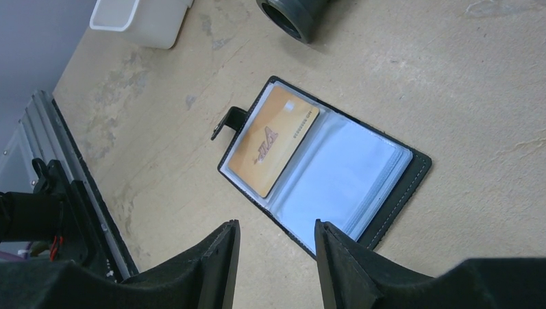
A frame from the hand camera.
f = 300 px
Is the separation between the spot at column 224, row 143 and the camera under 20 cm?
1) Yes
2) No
2
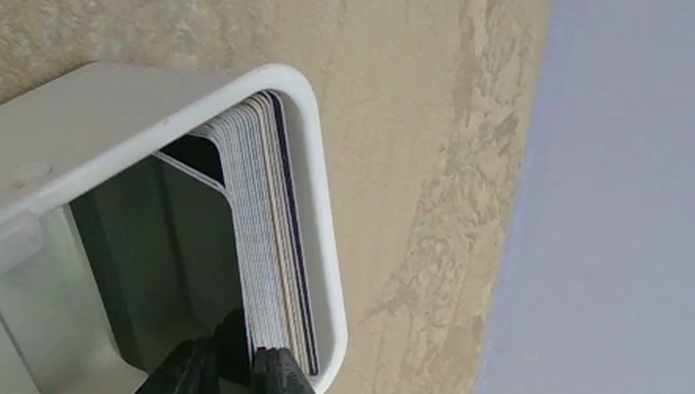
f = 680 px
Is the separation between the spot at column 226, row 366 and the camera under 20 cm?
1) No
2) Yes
2
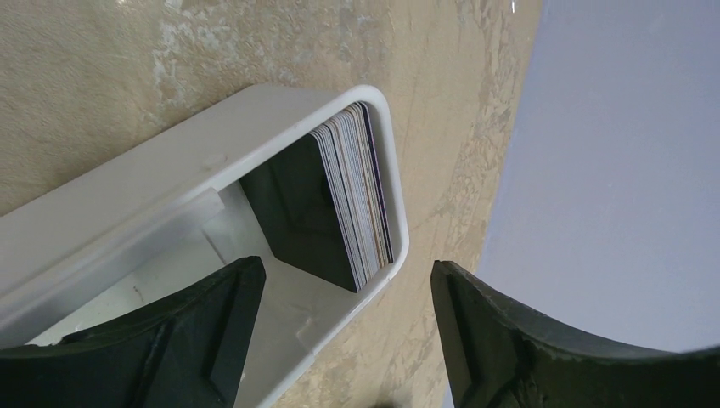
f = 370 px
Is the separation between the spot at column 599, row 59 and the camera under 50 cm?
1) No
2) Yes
2
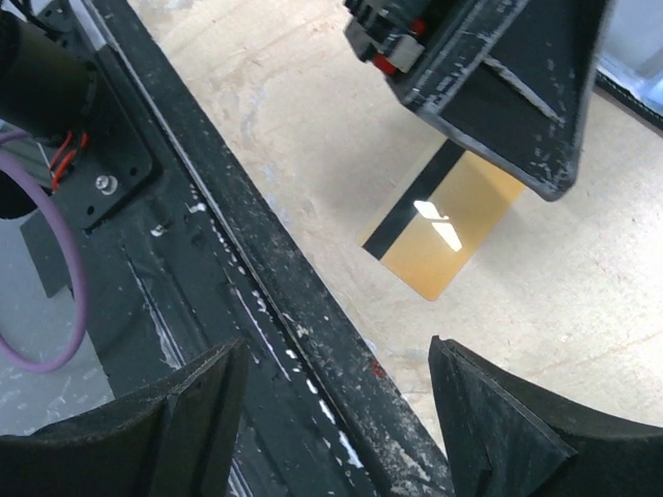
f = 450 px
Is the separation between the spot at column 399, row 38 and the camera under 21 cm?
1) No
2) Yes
2
